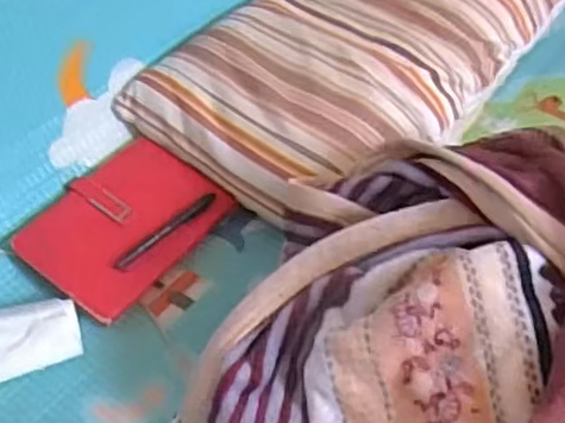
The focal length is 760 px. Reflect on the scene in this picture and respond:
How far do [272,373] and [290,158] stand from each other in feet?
0.874

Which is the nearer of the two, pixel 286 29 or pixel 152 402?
pixel 152 402

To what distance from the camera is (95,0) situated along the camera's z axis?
852mm

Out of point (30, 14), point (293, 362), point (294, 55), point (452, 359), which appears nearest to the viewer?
point (452, 359)

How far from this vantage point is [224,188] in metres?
0.861

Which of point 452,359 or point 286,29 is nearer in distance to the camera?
point 452,359

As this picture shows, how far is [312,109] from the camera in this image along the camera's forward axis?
85.6 cm

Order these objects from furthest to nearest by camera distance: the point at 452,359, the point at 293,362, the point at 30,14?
the point at 30,14 > the point at 293,362 > the point at 452,359

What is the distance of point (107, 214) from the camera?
2.682 feet

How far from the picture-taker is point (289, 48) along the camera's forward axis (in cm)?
91.8

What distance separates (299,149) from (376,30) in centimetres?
21.7

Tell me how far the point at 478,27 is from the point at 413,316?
20.30 inches

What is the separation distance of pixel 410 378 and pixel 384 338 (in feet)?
0.123

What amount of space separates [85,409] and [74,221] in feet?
0.668

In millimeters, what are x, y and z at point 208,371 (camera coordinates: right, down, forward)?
(-65, 141, 670)

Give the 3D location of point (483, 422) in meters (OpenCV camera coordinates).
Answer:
(0.152, 0.160, 0.581)

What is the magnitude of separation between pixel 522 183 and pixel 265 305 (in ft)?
0.819

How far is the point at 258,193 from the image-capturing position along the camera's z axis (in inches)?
33.13

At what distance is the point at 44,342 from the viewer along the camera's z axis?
0.733 m

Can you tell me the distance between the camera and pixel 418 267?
660 millimetres

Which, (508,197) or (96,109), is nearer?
(508,197)

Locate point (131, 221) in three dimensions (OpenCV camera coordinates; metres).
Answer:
(-0.163, 0.011, 0.817)

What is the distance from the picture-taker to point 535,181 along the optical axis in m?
0.670
